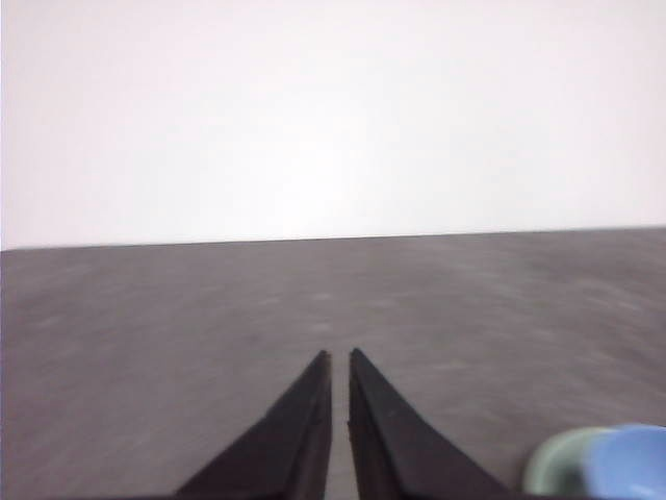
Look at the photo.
How far is point <404, 440> from me, looking through this camera? (Unit: centimetres) about 7.9 centimeters
Distance from camera to point <143, 444>: does it exceed 20 centimeters? Return a boolean. true
Compute the depth of point <67, 220> in camera coordinates. (Unit: centimetres) about 67.1 centimeters
closer to camera: point <434, 143> or point <43, 371>? point <43, 371>
Between point <612, 408> and point <67, 220>, how far is it? (Unit: centimetres) about 70.6 centimeters
Quick check: how far is point <434, 143> from point <404, 440>? (Unit: centimetres) about 73.9 centimeters
Determine whether point <612, 408> is positioned at a distance of less than 70 centimeters from the camera. Return a boolean. true
Depth reading at point <542, 446>? (Unit: centimetres) about 39.2 centimeters
